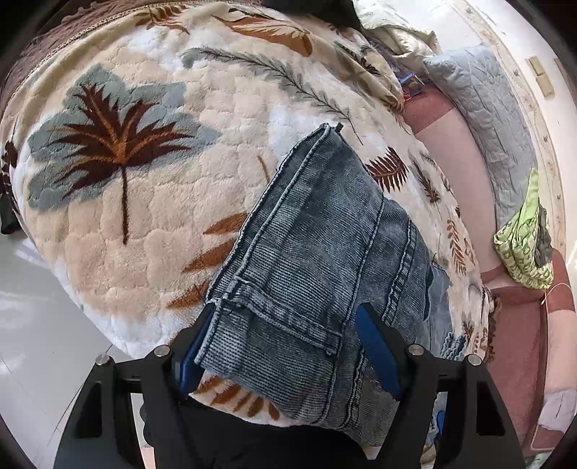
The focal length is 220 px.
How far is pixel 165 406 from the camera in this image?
4.5 cm

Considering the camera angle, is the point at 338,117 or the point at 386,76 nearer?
the point at 338,117

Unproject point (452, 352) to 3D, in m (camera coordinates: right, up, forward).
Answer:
(0.262, -0.166, 0.249)

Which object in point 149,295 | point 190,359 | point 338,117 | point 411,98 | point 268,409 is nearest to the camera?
point 190,359

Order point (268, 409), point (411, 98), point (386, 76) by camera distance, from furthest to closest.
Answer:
point (411, 98), point (386, 76), point (268, 409)

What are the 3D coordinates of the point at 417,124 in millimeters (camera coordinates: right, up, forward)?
(384, 364, 497)

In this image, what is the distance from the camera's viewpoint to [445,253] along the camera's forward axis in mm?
362

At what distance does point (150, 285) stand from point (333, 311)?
0.099 meters

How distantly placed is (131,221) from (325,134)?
137 mm

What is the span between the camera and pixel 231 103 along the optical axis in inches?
5.73

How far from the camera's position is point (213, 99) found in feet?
0.450

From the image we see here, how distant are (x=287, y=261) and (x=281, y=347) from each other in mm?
43

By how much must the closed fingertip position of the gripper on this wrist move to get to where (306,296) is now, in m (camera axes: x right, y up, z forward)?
(0.010, 0.011, -0.022)

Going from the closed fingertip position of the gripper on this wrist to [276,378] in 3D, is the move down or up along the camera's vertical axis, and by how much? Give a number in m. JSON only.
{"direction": "down", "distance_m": 0.022}

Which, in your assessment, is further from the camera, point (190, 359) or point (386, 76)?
point (386, 76)

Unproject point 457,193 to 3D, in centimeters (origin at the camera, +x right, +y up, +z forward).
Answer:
(55.3, 17.7, 54.3)

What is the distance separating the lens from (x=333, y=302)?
0.115 m

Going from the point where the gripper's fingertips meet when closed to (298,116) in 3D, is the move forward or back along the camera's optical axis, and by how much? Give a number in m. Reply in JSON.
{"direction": "forward", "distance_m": 0.055}

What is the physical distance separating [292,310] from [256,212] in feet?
0.182

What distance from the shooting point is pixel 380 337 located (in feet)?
0.258

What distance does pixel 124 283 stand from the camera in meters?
0.094

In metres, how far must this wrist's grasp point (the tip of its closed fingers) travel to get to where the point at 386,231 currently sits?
0.087

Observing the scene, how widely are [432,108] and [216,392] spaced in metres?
0.766

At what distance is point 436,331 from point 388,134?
1.077 feet

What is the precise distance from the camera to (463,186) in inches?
20.54

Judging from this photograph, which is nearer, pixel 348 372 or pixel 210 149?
pixel 348 372

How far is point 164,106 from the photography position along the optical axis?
113mm
